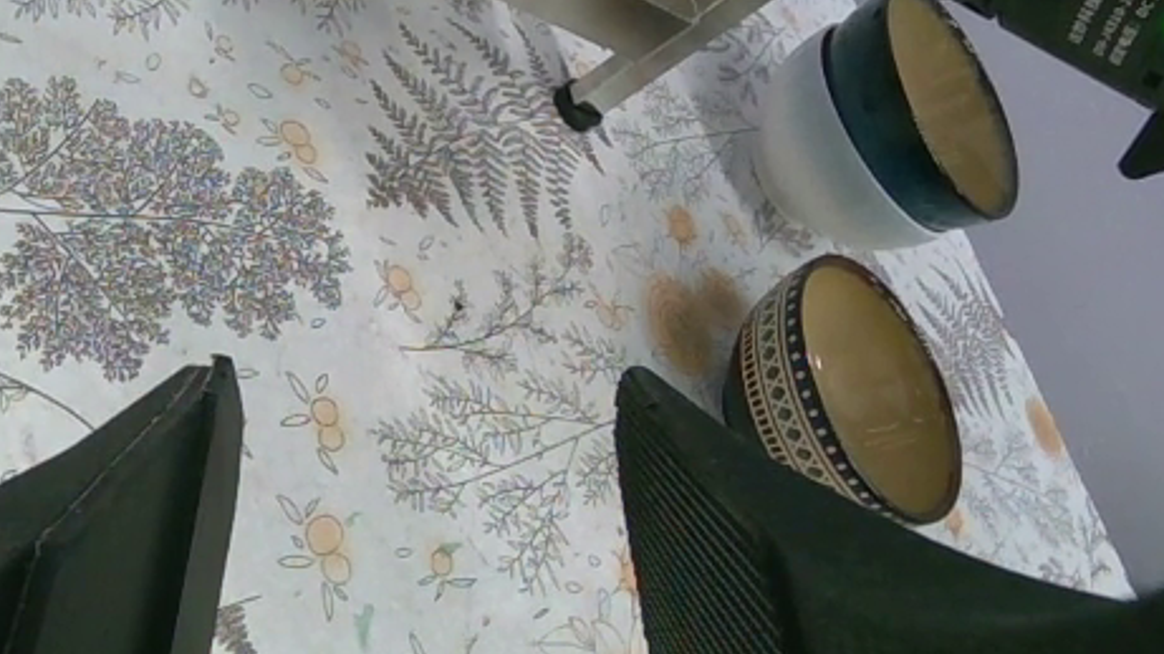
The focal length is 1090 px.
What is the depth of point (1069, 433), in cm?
76.1
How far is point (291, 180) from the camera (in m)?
0.355
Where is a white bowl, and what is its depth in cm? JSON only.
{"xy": [819, 185], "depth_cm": 52.1}
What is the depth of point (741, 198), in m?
0.547
